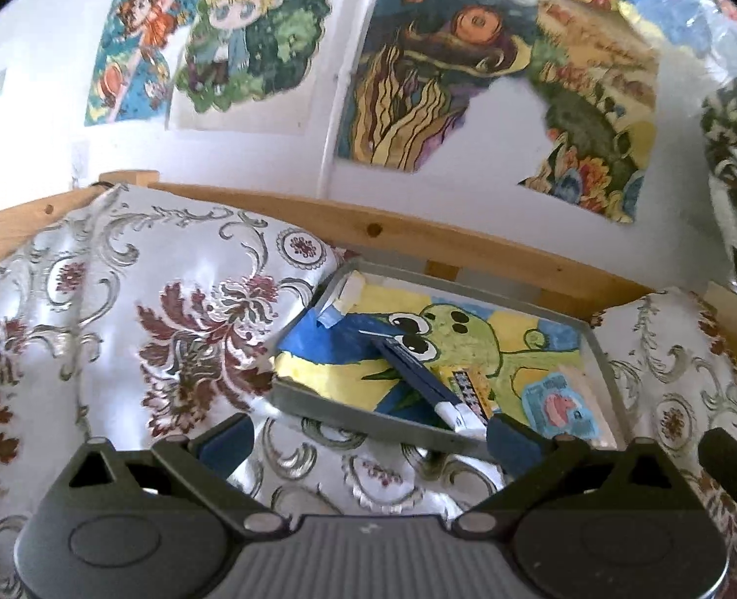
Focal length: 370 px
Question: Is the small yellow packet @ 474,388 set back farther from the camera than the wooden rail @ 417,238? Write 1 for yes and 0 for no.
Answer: 0

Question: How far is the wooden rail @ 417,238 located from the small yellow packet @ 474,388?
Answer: 25 cm

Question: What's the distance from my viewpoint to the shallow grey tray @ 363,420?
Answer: 29 cm

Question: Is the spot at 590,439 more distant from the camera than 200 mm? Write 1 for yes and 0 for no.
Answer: 1

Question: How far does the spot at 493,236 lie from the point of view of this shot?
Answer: 52 cm

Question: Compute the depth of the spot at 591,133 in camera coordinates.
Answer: 49 cm

